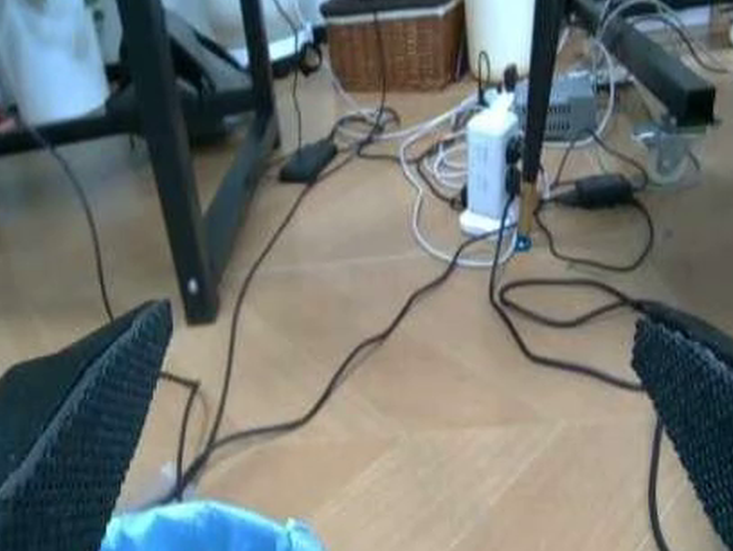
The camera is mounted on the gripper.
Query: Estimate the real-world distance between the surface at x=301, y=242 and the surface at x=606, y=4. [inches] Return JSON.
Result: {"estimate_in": 40.0}
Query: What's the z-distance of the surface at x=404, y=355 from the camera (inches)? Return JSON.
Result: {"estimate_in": 33.7}
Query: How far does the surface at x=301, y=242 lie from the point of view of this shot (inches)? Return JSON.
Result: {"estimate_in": 46.0}
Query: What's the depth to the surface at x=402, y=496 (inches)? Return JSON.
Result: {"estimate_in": 26.2}
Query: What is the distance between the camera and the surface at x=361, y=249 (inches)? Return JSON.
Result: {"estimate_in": 44.0}
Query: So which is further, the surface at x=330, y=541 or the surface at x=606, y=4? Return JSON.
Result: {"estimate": "surface at x=606, y=4"}
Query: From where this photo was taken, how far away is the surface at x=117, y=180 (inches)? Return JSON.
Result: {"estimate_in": 63.4}
